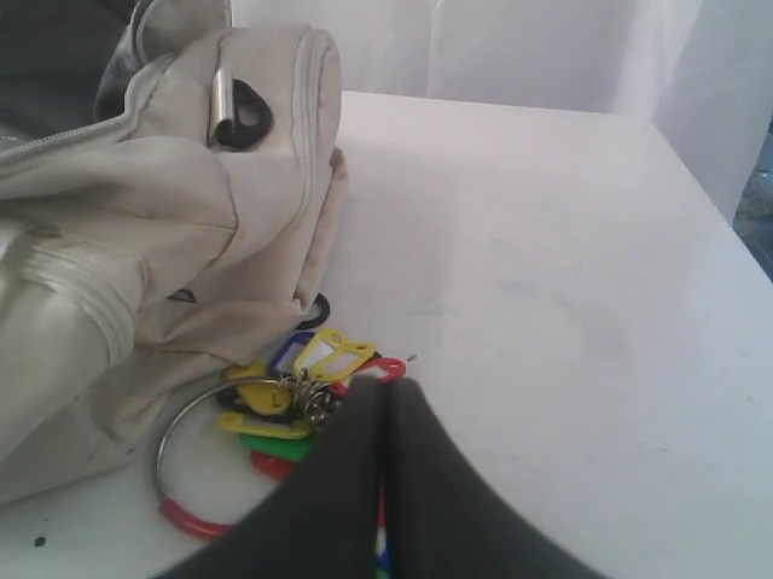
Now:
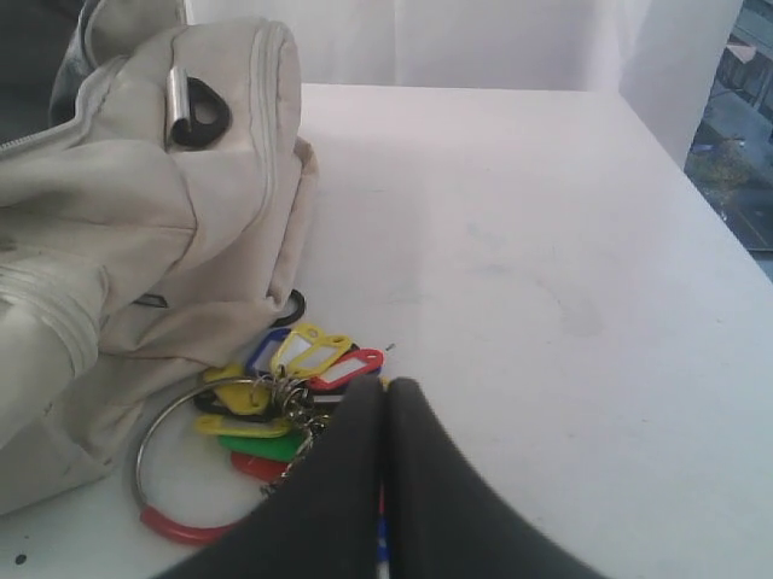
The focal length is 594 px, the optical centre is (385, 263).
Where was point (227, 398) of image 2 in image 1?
[250, 397]
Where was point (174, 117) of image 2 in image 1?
[219, 118]
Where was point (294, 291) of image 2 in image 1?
[319, 295]
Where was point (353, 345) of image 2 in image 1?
[375, 353]
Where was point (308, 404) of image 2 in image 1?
[330, 409]
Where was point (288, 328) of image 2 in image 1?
[311, 332]
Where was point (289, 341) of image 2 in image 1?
[312, 345]
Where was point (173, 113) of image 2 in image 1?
[218, 114]
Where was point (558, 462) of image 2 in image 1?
[575, 486]
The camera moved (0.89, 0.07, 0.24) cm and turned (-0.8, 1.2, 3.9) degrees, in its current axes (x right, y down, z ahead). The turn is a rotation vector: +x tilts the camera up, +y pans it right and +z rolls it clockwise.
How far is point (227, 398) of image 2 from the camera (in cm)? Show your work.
Match in image 1: (250, 397)
Lens distortion: small
Without the rotation = (250, 397) rotated by (0.8, -1.2, -3.9) degrees = (246, 398)
Parallax in x = 246 - 227 = 19 px
Pixels from centre = 246 - 385 = -139 px
Depth = (focal length * move right - pixels from centre * move ahead) / parallax = (594 * 0.89 - (-139) * 0.24) / 19 = (528.66 - (-33.36)) / 19 = 562.02 / 19 = 29.6 cm
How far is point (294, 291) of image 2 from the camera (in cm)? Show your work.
Match in image 1: (319, 295)
Lens distortion: small
Without the rotation = (319, 295) rotated by (0.8, -1.2, -3.9) degrees = (308, 292)
Parallax in x = 308 - 294 = 14 px
Pixels from centre = 308 - 385 = -77 px
Depth = (focal length * move right - pixels from centre * move ahead) / parallax = (594 * 0.89 - (-77) * 0.24) / 14 = (528.66 - (-18.48)) / 14 = 547.14 / 14 = 39.1 cm
